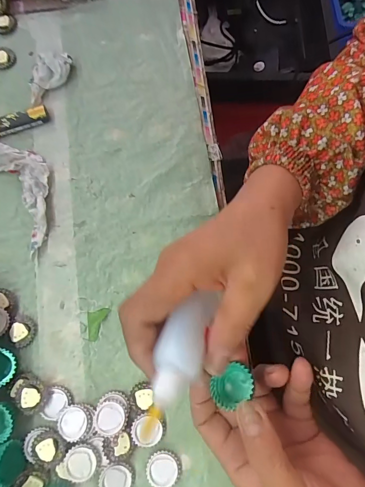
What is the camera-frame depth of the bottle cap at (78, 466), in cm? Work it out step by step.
Edges: (81, 444), (81, 483)
Physical size across the view ≈ 3.2 cm
Size in pixels = 483 - 444 = 39 px
Focal length ≈ 340 px
Distance = focal length · physical size / size in pixels = 340 · 3.2 / 39 = 27.9 cm
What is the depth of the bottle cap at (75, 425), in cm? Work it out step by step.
Edges: (74, 404), (74, 442)
Physical size across the view ≈ 3.2 cm
Size in pixels = 442 - 404 = 38 px
Distance = focal length · physical size / size in pixels = 340 · 3.2 / 38 = 28.6 cm
